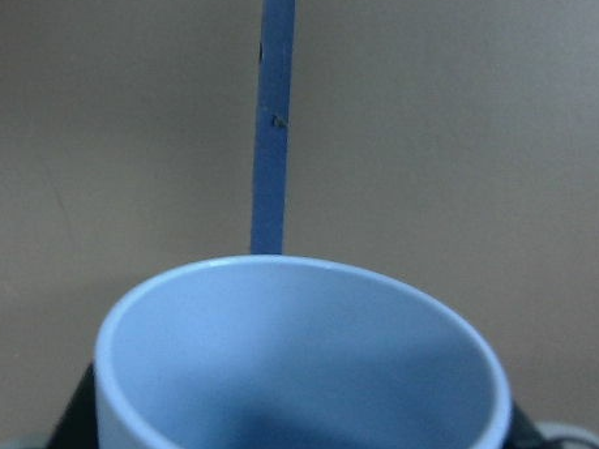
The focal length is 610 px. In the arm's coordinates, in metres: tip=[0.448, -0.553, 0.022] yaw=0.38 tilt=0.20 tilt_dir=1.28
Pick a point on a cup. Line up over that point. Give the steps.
Cup: pixel (243, 363)
Going straight down, the gripper lands at: (277, 378)
Error right in the image ~ -0.010 m
Error up in the image ~ 0.007 m
Image right, in the arm's axes = (cos(yaw), sin(yaw)) = (cos(0.38), sin(0.38)) = (0.929, 0.371)
Image up, in the arm's axes = (-sin(yaw), cos(yaw)) = (-0.371, 0.929)
Move = error right * image right + error up * image up = -0.010 * (0.929, 0.371) + 0.007 * (-0.371, 0.929) = (-0.012, 0.003) m
New position = tip + move = (0.448, -0.553) + (-0.012, 0.003) = (0.436, -0.550) m
Length of the move = sqrt((-0.012)**2 + 0.003**2) = 0.012 m
Lined up already (within 0.02 m)? 0.012 < 0.02, so yes
